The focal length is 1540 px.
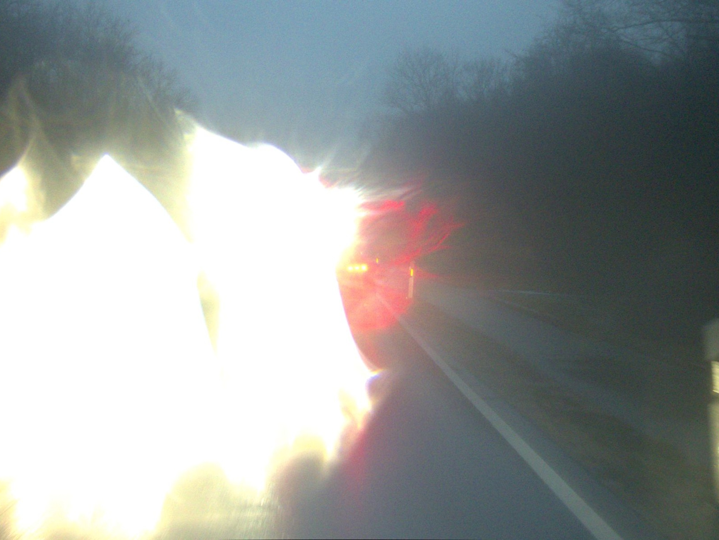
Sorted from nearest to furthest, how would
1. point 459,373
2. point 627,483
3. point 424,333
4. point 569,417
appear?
point 627,483
point 569,417
point 459,373
point 424,333

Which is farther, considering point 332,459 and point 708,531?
point 332,459

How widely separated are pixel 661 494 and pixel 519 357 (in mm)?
12487

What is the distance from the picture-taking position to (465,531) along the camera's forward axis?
8.25 m

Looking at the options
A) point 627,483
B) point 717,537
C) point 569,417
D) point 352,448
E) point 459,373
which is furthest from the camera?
point 352,448

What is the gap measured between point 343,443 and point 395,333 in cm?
186

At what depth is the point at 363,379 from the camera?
77.9 feet

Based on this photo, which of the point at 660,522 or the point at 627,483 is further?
the point at 627,483

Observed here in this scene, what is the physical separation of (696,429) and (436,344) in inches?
573

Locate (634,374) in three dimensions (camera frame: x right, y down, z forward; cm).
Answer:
(159, 60, 890)

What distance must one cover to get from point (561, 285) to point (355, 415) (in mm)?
36061

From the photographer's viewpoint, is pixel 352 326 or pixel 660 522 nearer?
pixel 660 522

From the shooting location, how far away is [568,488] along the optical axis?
9851 millimetres

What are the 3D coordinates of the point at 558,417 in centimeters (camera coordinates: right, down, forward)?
(184, 135, 1422)

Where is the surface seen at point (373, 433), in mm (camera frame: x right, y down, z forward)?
(212, 2504, 23770)

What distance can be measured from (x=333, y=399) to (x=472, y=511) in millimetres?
14762

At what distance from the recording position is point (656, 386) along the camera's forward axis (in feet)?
29.4

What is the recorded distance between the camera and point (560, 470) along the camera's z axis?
10281 mm

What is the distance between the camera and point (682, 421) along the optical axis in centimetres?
883

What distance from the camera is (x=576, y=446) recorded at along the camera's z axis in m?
12.3

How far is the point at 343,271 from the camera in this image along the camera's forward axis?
77.7 ft

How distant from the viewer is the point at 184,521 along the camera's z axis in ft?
27.4

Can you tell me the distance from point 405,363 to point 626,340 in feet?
49.1
